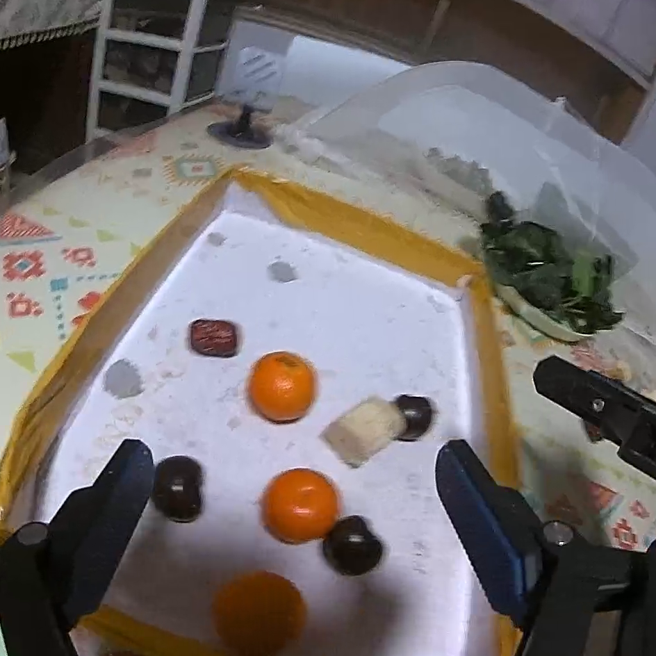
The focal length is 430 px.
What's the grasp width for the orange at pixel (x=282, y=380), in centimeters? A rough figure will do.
3
